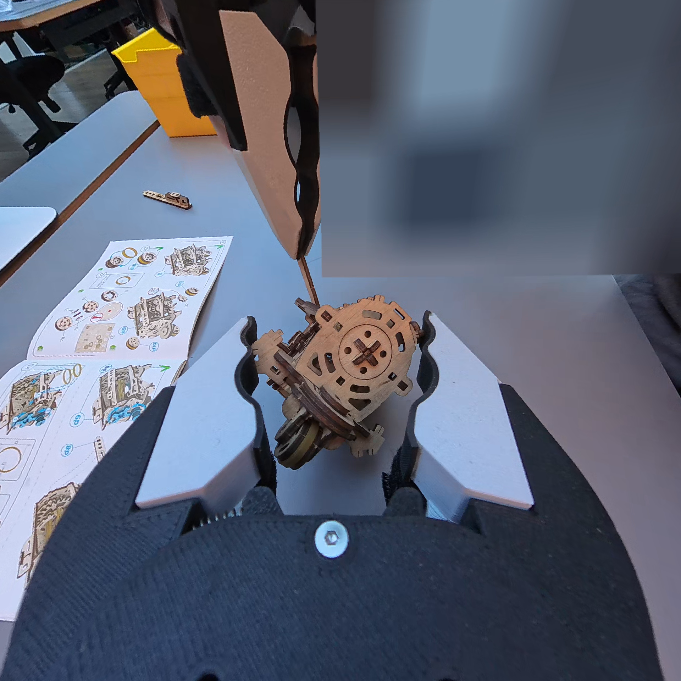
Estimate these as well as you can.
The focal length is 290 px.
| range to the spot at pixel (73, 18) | 160.8 cm |
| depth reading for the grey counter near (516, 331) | 21.8 cm |
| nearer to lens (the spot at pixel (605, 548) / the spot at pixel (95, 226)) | The spot at pixel (605, 548) |
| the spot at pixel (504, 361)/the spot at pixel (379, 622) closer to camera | The spot at pixel (379, 622) |
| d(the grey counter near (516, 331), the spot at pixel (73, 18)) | 280.7 cm |
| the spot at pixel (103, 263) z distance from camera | 30.1 cm |
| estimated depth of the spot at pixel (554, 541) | 5.3 cm |
